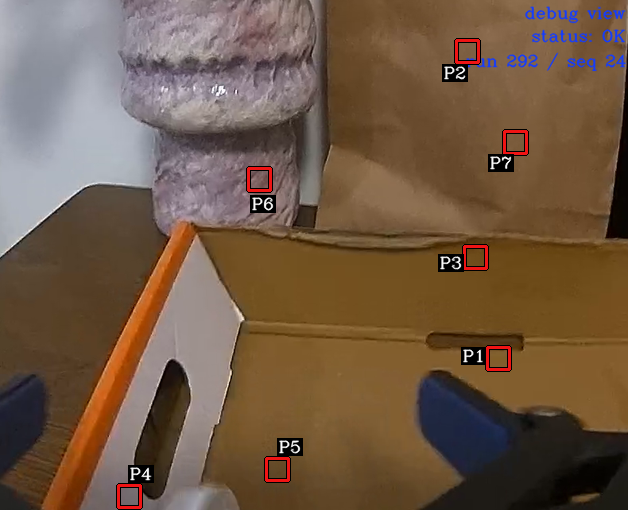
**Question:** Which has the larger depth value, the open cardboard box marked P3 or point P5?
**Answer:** It's the open cardboard box marked P3.

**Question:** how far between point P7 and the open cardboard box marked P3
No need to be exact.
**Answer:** roughly 10 cm

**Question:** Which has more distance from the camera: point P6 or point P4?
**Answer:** Point P6, it's more distant.

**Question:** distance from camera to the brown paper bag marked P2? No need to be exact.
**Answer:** About 35 cm from the camera.

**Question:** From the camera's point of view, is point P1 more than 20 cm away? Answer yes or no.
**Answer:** Yes

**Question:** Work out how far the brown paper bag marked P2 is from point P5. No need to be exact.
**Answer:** About 27 cm, straight-line.

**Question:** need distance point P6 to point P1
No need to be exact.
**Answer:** Roughly 19 cm in a straight line.

